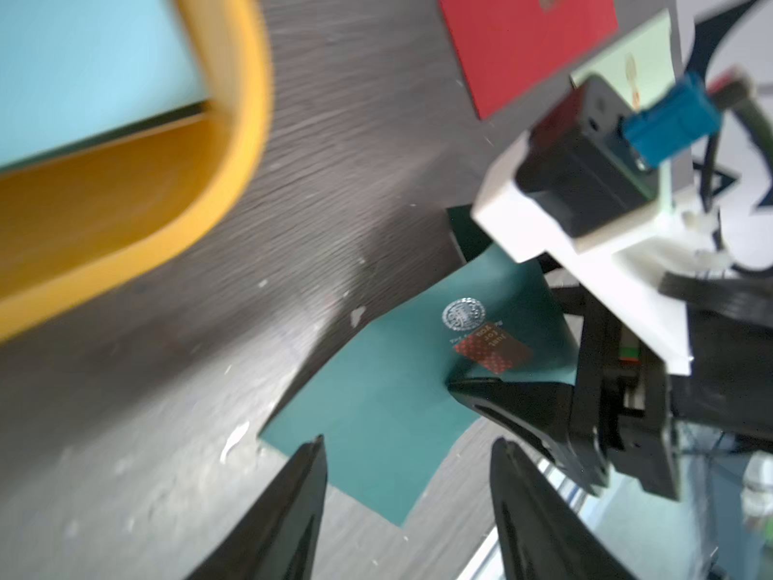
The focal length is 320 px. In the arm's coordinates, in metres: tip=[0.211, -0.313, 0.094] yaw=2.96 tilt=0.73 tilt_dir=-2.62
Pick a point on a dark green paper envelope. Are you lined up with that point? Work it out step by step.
Dark green paper envelope: at (382, 409)
Going straight down, the gripper lands at: (311, 387)
Error right in the image: about 0.040 m
Error up in the image: about -0.018 m
Image right, in the arm's axes = (cos(yaw), sin(yaw)) = (cos(2.96), sin(2.96)) = (-0.984, 0.181)
Image up, in the arm's axes = (-sin(yaw), cos(yaw)) = (-0.181, -0.984)
Move = error right * image right + error up * image up = 0.040 * (-0.984, 0.181) + (-0.018) * (-0.181, -0.984) = (-0.036, 0.025) m
New position = tip + move = (0.211, -0.313) + (-0.036, 0.025) = (0.175, -0.288) m
Length of the move = sqrt((-0.036)^2 + 0.025^2) = 0.044 m
Lined up (within 0.02 m)? 0.044 >= 0.02, so no
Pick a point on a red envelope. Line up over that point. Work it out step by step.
Red envelope: at (515, 41)
Going straight down, the gripper lands at: (311, 387)
Error right in the image: about 0.145 m
Error up in the image: about 0.206 m
Image right, in the arm's axes = (cos(yaw), sin(yaw)) = (cos(2.96), sin(2.96)) = (-0.984, 0.181)
Image up, in the arm's axes = (-sin(yaw), cos(yaw)) = (-0.181, -0.984)
Move = error right * image right + error up * image up = 0.145 * (-0.984, 0.181) + 0.206 * (-0.181, -0.984) = (-0.180, -0.176) m
New position = tip + move = (0.211, -0.313) + (-0.180, -0.176) = (0.031, -0.489) m
Length of the move = sqrt((-0.180)^2 + (-0.176)^2) = 0.252 m
Already lined up (within 0.02 m)? 0.252 >= 0.02, so no
